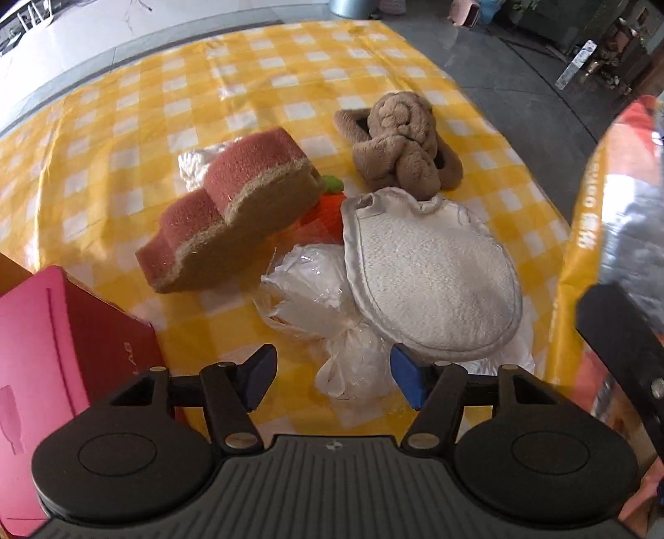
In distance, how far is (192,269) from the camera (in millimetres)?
168

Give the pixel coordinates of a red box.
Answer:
(54, 361)

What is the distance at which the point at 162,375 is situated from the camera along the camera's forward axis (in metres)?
0.08

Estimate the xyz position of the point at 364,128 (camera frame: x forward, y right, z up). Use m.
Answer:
(0.268, 0.030, 0.140)

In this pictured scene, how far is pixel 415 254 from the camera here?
170 mm

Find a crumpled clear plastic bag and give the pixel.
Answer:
(320, 290)

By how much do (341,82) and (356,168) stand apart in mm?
156

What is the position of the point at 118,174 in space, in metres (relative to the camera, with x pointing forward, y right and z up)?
(0.230, -0.202, 0.097)

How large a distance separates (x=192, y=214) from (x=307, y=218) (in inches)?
3.60

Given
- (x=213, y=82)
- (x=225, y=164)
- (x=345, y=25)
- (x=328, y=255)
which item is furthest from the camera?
(x=345, y=25)

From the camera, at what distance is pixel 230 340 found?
206 mm

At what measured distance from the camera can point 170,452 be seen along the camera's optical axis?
0.05 meters

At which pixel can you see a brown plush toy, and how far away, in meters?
(403,143), 0.225 meters

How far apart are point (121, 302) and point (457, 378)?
0.748 ft

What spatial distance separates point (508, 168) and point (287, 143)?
0.29 metres

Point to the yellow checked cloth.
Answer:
[257,83]

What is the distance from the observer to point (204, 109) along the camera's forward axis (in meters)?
0.27

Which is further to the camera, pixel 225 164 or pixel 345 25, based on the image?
pixel 345 25

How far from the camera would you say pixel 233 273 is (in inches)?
8.60

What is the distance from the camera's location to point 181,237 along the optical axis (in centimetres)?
15.1

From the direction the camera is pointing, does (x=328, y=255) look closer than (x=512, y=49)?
Yes
